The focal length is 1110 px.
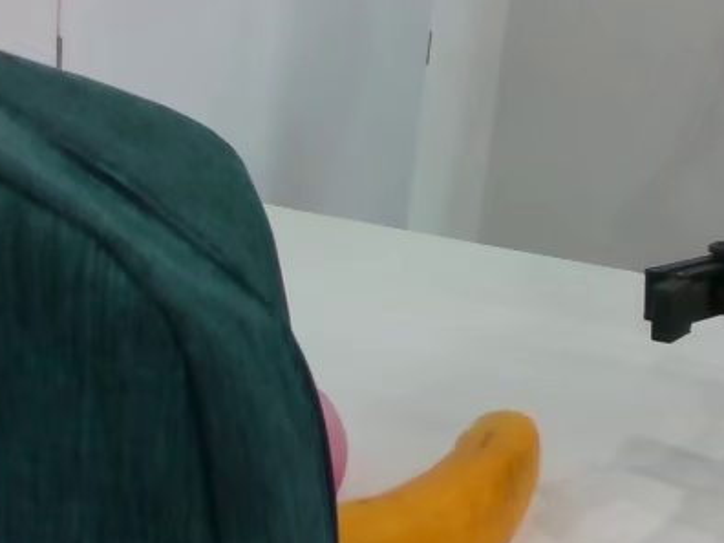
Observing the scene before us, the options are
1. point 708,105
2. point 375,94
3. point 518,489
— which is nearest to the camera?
point 518,489

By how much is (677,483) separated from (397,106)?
76.8 centimetres

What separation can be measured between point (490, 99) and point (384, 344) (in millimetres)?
905

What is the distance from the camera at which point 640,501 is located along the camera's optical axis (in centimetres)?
49.6

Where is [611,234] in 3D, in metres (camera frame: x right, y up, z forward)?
(0.339, 0.050, 1.511)

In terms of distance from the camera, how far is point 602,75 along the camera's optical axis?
146.6cm

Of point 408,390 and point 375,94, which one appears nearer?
point 408,390

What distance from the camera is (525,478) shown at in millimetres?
449

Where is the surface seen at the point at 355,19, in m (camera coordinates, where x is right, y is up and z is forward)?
(-0.006, 0.246, 1.081)

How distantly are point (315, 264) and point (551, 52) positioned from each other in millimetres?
772

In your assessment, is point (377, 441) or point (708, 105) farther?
point (708, 105)

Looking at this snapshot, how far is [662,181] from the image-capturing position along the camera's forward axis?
1.478 meters

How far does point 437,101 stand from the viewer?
1.332 meters

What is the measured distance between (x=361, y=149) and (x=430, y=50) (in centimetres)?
18.5

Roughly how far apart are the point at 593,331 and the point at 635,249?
2.635 ft

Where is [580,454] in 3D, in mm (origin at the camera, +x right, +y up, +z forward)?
(105, -88, 537)

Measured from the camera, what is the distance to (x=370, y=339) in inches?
26.29

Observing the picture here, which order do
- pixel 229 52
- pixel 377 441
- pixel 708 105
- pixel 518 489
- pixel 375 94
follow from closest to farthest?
pixel 518 489, pixel 377 441, pixel 229 52, pixel 375 94, pixel 708 105

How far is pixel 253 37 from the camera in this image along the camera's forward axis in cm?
91.5

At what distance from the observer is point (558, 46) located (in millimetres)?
1472

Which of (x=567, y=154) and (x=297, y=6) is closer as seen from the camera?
(x=297, y=6)

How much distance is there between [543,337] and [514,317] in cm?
4.1

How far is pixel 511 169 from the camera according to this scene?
1.527m
